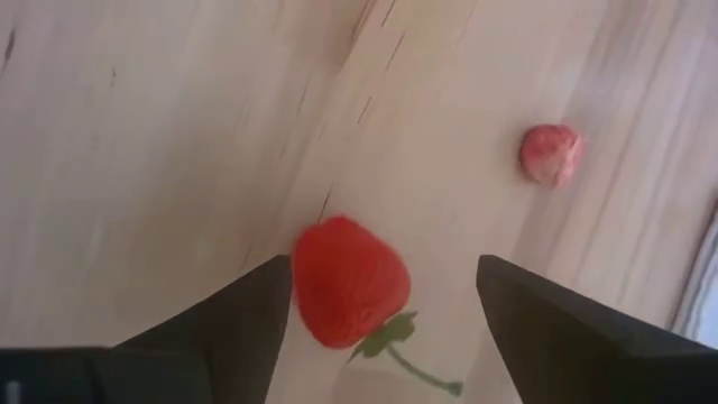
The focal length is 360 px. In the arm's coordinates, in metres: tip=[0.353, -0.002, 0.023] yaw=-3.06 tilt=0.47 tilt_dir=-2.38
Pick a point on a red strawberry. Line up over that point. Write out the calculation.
Red strawberry: pixel (349, 282)
Going straight down, the gripper lands at: (385, 264)
Error right in the picture ≈ -0.011 m
Error up in the picture ≈ -0.004 m
Picture right, in the arm's axes = (cos(yaw), sin(yaw)) = (cos(-3.06), sin(-3.06)) = (-0.997, -0.082)
Picture up, in the arm's axes = (-sin(yaw), cos(yaw)) = (0.082, -0.997)
Move = error right · picture right + error up · picture up = -0.011 · (-0.997, -0.082) + (-0.004) · (0.082, -0.997) = (0.011, 0.005) m
Goal = tip + move = (0.353, -0.002) + (0.011, 0.005) = (0.364, 0.003) m
Length of the move = √(0.011² + 0.005²) = 0.012 m
Lined up before moving (within 0.02 m)? 0.012 < 0.02, so yes
